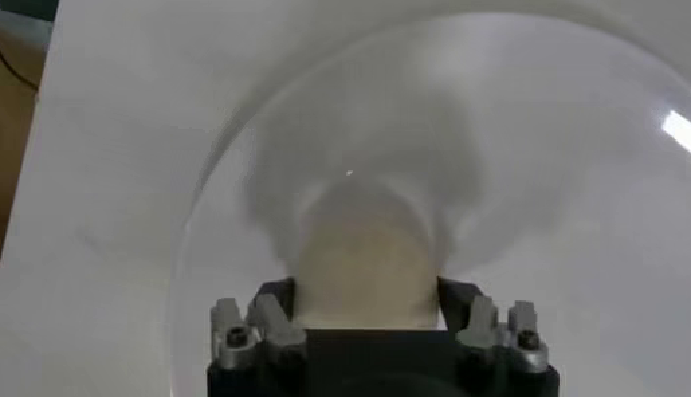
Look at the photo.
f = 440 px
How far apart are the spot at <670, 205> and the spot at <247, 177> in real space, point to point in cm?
21.8 centimeters
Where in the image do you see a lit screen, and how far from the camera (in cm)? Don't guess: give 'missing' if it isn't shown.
missing
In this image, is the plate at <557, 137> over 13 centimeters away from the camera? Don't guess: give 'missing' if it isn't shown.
yes
